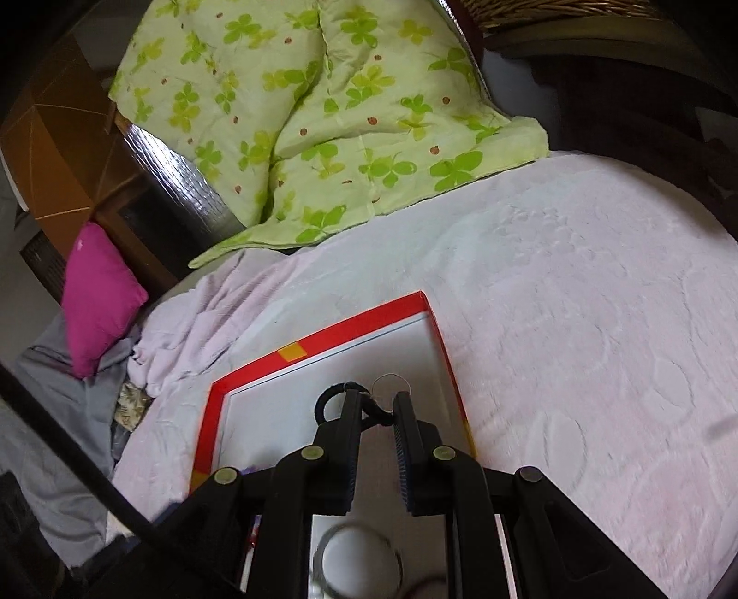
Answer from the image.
**Can you tell if the surface at (x=601, y=349) is more than 3.2 inches away from the camera?**
Yes.

**Compute the depth of the surface at (x=591, y=234) in camera coordinates. Reply in plain English.**
The depth is 8.5 inches.

**From the camera's point of view, which is nearer: the surface at (x=615, y=361) or the surface at (x=346, y=107)? Reply in plain English.**
Should be the surface at (x=615, y=361).

**How far off is the surface at (x=599, y=238) from whoever took this picture? Reply in plain English.**
Somewhere near 8.2 inches.

**Along the viewing direction, how far away is the surface at (x=544, y=389)? Reply in plain English.**
The surface at (x=544, y=389) sits about 6.4 inches away.

**How far off is the surface at (x=615, y=361) from the surface at (x=601, y=349)? Reply in plain English.**
approx 0.6 inches

**Can you tell how far the surface at (x=599, y=346) is from the camera? Reply in plain English.**
It's roughly 6.2 inches from the lens.

**Calculate the distance from the surface at (x=544, y=389) to the surface at (x=346, y=107). Reply in plain English.**
Close to 24.8 inches.

